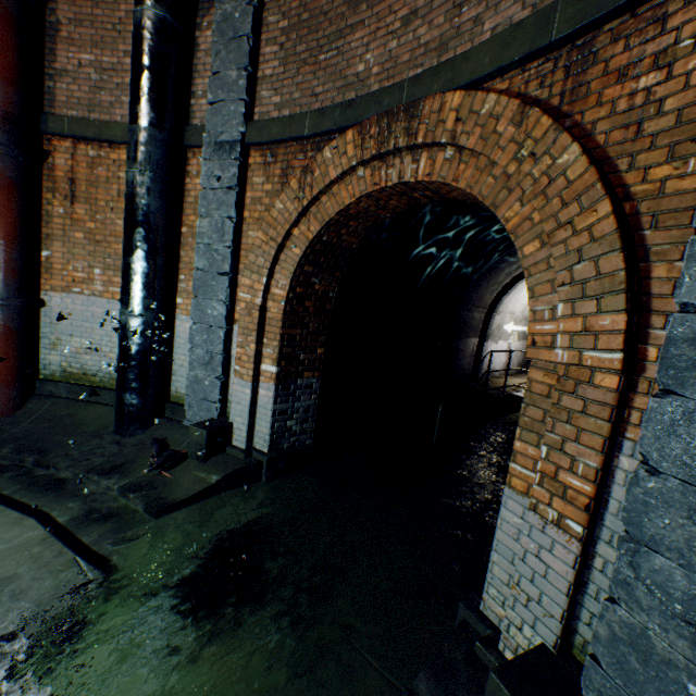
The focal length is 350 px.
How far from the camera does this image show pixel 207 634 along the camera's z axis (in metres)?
2.94

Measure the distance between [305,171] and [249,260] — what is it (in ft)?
4.54

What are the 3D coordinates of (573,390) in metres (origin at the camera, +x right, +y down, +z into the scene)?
(1.41, 0.27, 2.17)

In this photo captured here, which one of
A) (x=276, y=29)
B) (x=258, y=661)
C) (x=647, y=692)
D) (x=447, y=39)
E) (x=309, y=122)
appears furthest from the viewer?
(x=276, y=29)

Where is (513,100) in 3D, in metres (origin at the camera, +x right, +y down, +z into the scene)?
(1.22, -1.82, 2.57)

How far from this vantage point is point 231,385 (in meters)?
5.32

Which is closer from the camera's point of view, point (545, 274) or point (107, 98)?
point (545, 274)

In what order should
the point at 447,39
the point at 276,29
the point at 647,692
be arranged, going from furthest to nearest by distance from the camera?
the point at 276,29 → the point at 447,39 → the point at 647,692

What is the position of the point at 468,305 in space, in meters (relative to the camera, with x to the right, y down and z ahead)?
(3.35, -1.20, 9.70)

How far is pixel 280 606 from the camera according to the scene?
10.8ft

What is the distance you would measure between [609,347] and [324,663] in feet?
10.0

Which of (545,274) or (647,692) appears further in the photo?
(545,274)

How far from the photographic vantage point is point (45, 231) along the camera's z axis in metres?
5.70

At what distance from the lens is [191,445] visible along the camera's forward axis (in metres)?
4.89

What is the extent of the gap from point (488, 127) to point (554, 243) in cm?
115

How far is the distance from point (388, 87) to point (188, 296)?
3977mm

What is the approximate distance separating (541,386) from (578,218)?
1.14 m

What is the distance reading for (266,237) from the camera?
4.66 metres

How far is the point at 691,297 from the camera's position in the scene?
1646mm

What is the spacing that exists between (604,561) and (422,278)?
629cm

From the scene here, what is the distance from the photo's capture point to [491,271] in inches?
359

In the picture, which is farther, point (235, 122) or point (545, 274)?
point (235, 122)

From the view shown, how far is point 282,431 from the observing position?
522cm
